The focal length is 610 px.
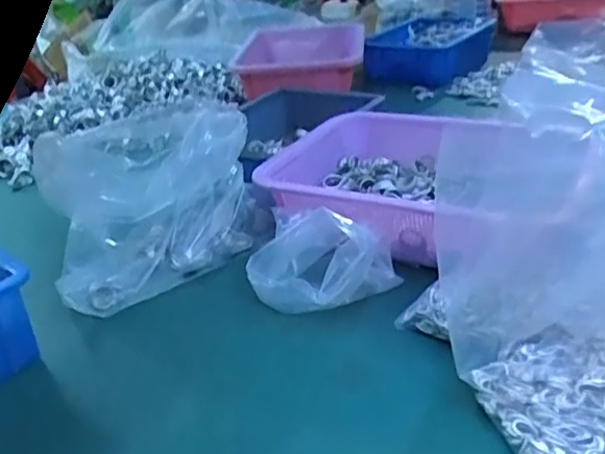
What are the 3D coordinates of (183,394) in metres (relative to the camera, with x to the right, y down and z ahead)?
(-0.090, 0.126, 0.462)

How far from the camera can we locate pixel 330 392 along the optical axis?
18.06 inches

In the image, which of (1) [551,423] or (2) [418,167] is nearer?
(1) [551,423]

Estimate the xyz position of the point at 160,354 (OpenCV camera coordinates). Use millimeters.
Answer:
(-119, 107, 513)

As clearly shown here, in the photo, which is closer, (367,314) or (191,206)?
(367,314)

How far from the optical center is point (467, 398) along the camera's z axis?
41.6 centimetres

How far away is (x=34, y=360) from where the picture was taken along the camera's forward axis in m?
0.505

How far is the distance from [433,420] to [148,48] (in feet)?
3.917

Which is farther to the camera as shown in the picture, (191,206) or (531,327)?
(191,206)

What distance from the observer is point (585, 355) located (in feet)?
1.342

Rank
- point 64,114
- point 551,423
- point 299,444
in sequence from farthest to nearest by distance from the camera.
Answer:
point 64,114 → point 299,444 → point 551,423

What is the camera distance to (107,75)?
1.200m

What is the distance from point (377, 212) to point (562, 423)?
0.240m

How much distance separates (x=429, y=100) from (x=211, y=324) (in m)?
0.644

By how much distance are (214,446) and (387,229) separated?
0.814ft

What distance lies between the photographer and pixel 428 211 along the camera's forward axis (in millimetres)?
515

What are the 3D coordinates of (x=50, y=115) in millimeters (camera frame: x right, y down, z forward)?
(-410, -183, 998)

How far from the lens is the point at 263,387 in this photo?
0.463 m

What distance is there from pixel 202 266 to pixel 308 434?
0.249 m

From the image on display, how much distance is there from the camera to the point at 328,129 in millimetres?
709

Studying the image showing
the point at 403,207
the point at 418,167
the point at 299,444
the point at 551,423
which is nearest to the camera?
the point at 551,423

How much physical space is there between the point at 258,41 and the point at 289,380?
103.3 cm

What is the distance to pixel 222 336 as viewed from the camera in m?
0.523
